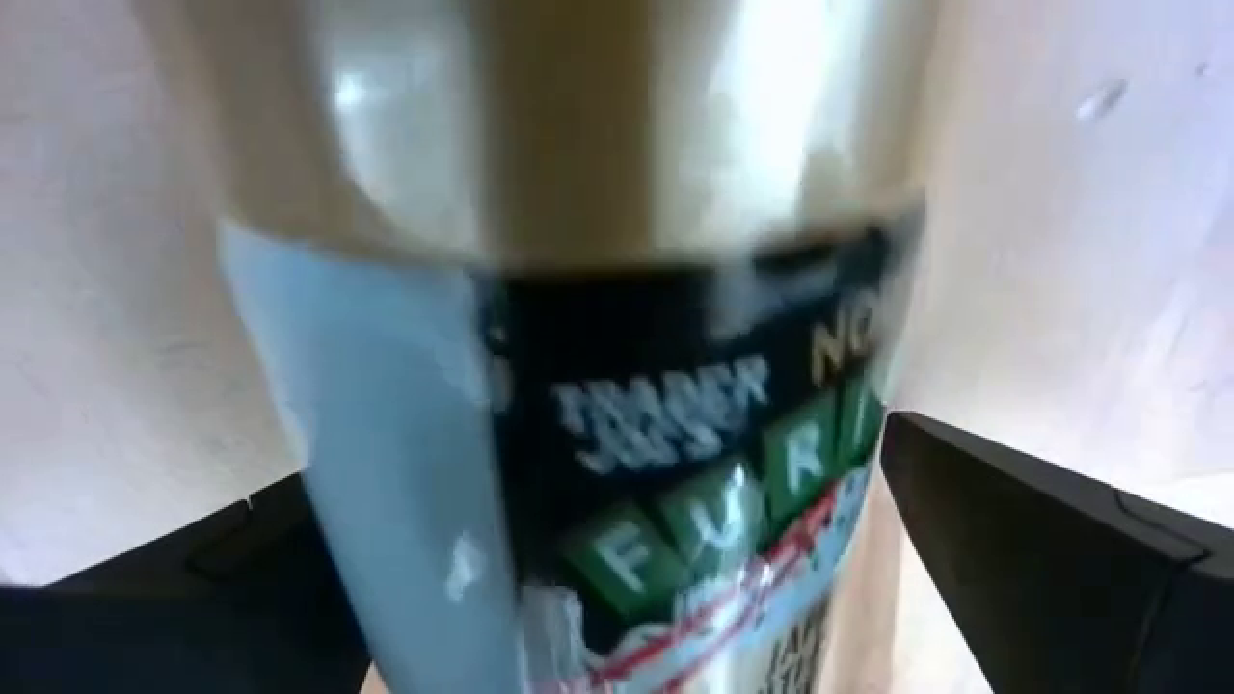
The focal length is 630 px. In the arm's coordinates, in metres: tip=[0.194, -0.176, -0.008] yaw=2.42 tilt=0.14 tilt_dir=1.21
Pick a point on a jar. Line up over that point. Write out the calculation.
Jar: pixel (581, 367)
Where the gripper would land: (672, 450)
Gap right in the image ≈ -0.015 m
Gap up in the image ≈ 0.040 m
Image right, in the arm's axes = (cos(yaw), sin(yaw)) = (cos(2.42), sin(2.42)) = (-0.751, 0.661)
Image up, in the arm's axes = (-sin(yaw), cos(yaw)) = (-0.661, -0.751)
Move = gap right × image right + gap up × image up = -0.015 × (-0.751, 0.661) + 0.040 × (-0.661, -0.751) = (-0.015, -0.040) m
New position = tip + move = (0.194, -0.176) + (-0.015, -0.040) = (0.179, -0.216) m
Length of the move = √((-0.015)² + (-0.040)²) = 0.043 m
Lined up already (within 0.02 m)? 0.043 ≥ 0.02, so no
